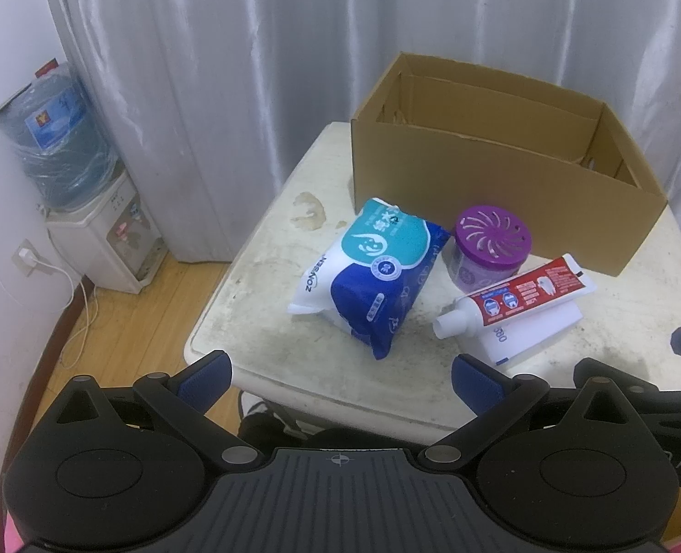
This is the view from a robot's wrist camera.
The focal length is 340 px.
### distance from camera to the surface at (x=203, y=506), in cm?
I'd estimate 4.5 cm.

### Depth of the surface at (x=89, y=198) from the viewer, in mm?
It's roughly 704 mm from the lens.

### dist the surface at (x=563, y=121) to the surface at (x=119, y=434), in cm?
They're about 54.4 cm apart.

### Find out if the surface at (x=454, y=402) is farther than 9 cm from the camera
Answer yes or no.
yes

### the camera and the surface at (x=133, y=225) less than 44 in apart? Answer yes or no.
yes

